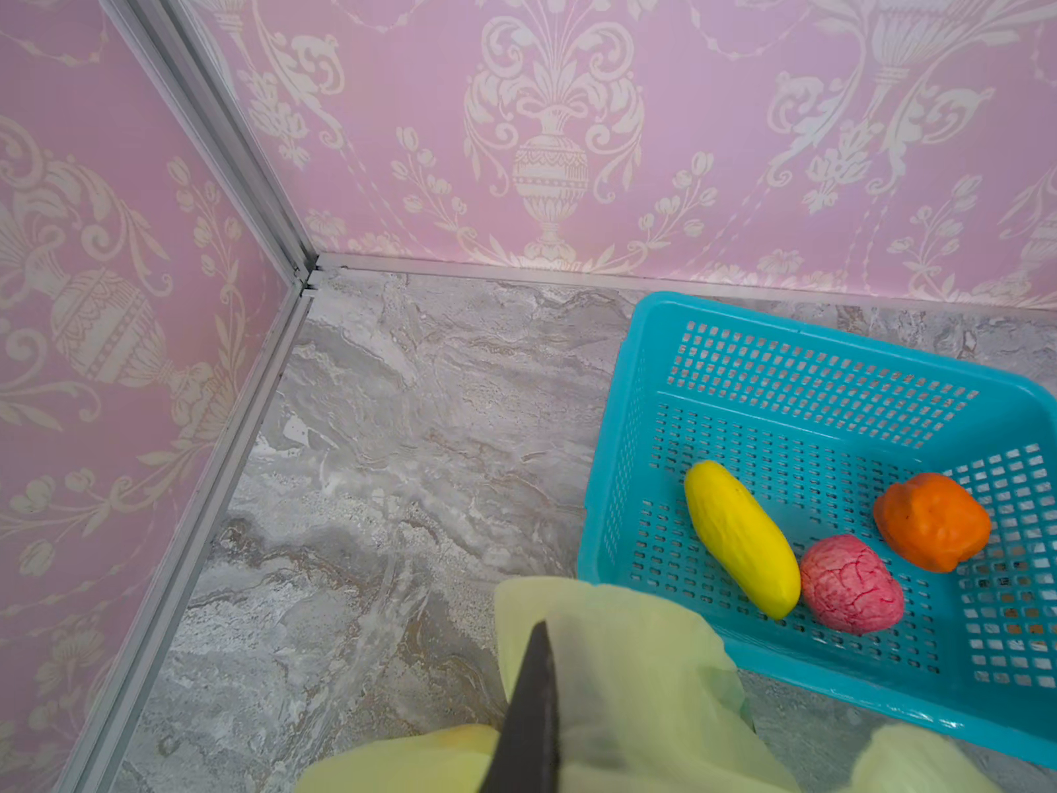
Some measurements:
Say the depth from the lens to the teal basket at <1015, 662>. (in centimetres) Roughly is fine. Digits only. 33
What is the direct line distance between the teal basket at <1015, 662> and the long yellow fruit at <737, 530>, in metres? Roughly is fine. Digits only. 0.22
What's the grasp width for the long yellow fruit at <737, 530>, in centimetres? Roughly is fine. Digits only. 5
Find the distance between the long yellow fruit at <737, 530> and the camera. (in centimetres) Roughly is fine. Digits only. 36
